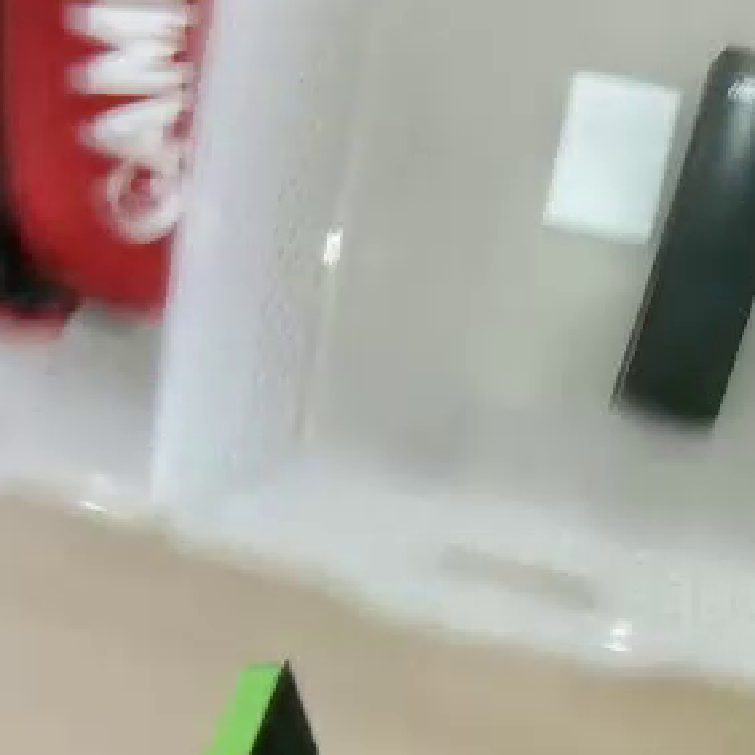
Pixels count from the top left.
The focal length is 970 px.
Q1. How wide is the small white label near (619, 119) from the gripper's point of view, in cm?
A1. 3.6 centimetres

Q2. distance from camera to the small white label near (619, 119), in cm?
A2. 30.9 centimetres

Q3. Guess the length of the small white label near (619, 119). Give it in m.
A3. 0.053 metres

